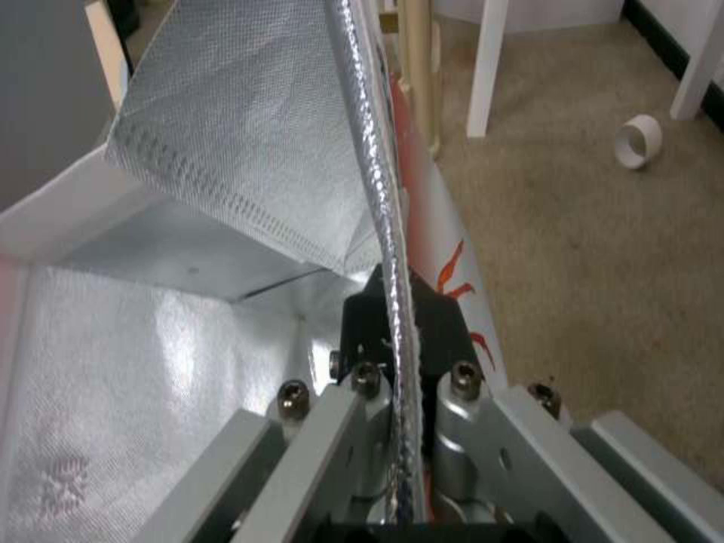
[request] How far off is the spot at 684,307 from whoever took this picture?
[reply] 64.5 centimeters
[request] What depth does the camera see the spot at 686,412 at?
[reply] 55.7 centimeters
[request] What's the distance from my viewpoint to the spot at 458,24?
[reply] 125.8 centimeters
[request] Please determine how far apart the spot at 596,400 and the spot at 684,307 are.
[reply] 23.6 centimeters
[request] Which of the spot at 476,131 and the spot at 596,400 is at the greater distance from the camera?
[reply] the spot at 476,131
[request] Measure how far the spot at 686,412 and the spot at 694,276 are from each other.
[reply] 22.6 centimeters
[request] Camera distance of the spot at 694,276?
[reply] 67.3 centimeters
